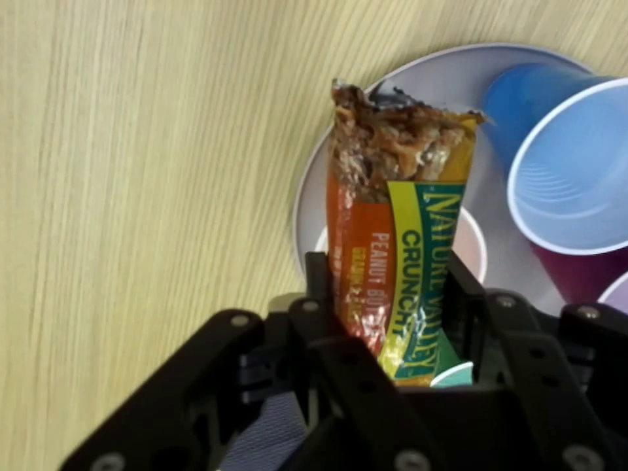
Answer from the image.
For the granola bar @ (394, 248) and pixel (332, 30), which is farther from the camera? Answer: Pixel (332, 30).
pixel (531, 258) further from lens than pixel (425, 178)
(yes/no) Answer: Yes.
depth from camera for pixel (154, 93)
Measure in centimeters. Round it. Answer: 35 centimetres.
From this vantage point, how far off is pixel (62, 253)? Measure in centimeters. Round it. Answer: 40 centimetres.
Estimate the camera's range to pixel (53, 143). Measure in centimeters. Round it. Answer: 36 centimetres.
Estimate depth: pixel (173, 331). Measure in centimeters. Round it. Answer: 43 centimetres.
